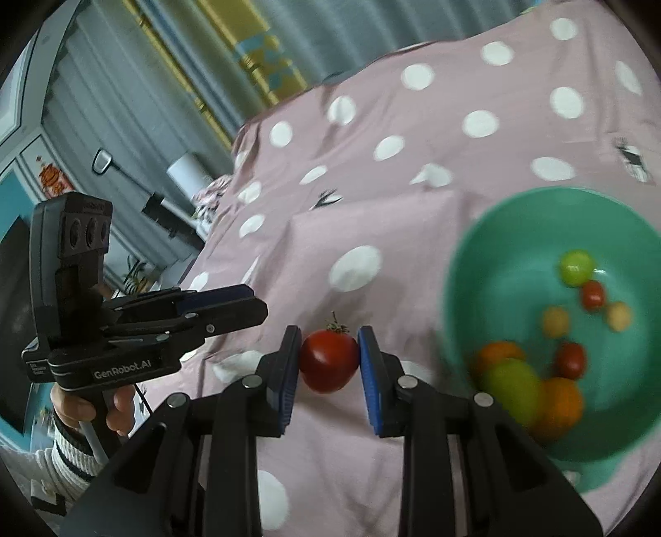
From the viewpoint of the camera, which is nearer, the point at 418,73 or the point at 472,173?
the point at 472,173

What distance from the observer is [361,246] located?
1.105 feet

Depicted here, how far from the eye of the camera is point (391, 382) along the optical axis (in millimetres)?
79

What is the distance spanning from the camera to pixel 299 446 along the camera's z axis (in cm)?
17.2

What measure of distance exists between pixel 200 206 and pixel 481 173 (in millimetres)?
839

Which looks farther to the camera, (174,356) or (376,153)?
(376,153)

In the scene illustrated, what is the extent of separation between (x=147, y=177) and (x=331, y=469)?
1883 millimetres

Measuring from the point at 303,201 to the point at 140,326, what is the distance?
1.479ft

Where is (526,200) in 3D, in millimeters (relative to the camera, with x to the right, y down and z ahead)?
(161, -58, 159)

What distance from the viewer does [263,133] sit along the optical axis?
0.640 meters

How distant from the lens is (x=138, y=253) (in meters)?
2.033

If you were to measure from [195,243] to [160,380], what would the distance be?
129.2 cm

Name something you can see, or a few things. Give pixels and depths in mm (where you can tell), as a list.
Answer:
- pink polka-dot cloth (413, 174)
- red tomato (328, 360): 103 mm
- green bowl (495, 231): 173 mm

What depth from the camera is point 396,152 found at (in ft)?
1.503

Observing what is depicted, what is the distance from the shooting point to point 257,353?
29.8 centimetres

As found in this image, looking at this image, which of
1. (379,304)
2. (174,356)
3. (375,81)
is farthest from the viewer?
(375,81)

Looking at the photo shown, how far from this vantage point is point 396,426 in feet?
0.211

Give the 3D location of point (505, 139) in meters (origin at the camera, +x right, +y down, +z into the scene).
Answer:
(0.303, -0.227, 0.322)
